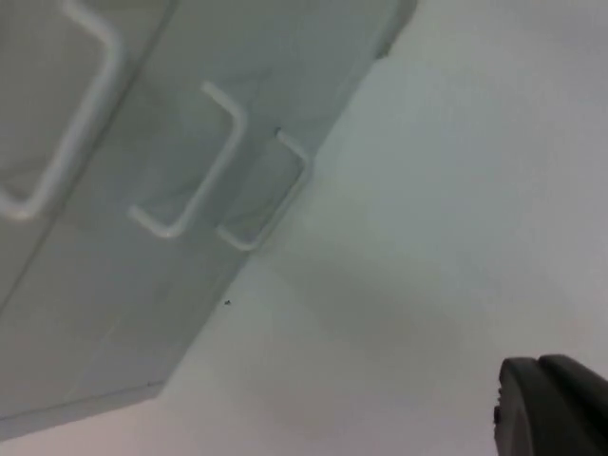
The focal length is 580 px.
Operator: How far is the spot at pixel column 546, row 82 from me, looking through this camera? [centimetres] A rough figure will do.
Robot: 33 cm
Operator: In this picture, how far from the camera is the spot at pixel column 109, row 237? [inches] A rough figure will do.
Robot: 11 in
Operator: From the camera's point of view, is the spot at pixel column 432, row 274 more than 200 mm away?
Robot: yes
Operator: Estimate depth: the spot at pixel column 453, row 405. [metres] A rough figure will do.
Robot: 0.34 m
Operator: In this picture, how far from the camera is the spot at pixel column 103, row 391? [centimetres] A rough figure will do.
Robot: 35 cm
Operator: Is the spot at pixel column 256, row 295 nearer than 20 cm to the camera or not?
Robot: no
